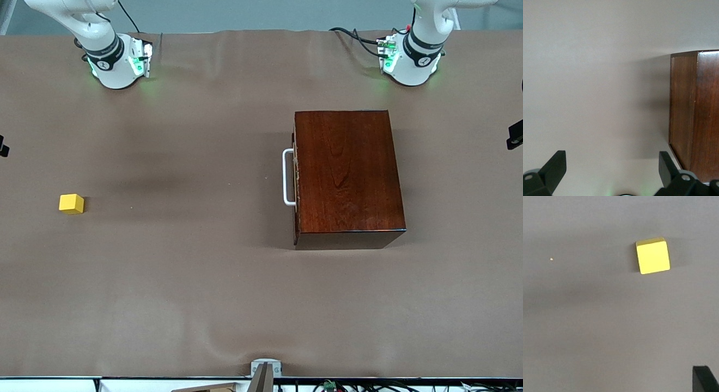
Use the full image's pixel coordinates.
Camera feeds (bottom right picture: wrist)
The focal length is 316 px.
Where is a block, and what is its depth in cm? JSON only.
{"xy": [652, 257], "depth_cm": 54.1}
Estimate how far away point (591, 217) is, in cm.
56.2
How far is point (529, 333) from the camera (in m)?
0.617
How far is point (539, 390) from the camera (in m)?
0.646
